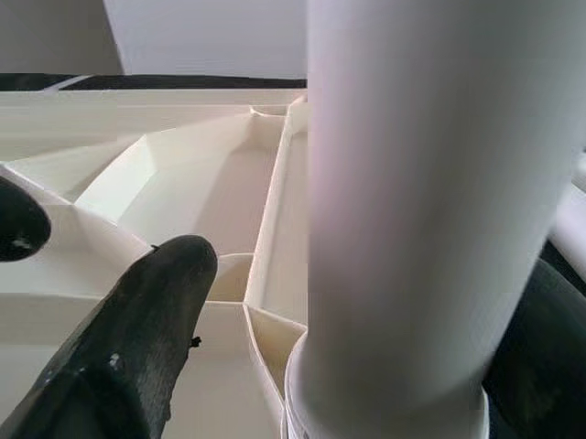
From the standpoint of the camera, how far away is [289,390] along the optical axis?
7.9 cm

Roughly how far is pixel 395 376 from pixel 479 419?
2.2 cm

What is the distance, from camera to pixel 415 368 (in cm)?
6.0

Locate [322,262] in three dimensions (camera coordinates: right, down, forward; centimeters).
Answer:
(0.5, 0.8, 6.0)

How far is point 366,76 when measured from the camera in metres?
0.047

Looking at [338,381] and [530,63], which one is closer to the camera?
[530,63]

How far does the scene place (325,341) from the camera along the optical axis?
66 millimetres

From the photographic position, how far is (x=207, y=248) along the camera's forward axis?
0.092 metres

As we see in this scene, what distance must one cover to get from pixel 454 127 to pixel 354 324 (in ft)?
0.111

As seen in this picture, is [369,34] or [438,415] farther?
[438,415]

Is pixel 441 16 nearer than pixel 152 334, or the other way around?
pixel 441 16

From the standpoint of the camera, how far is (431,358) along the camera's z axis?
0.059 m

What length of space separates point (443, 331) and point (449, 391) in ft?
0.048

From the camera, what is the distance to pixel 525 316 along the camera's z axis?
62 millimetres

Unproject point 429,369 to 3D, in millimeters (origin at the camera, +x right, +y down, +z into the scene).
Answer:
(22, 25, 60)

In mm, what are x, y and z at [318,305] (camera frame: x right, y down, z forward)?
(4, 16, 66)

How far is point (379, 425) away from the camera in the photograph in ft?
0.215

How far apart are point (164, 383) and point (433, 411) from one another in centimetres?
4.8
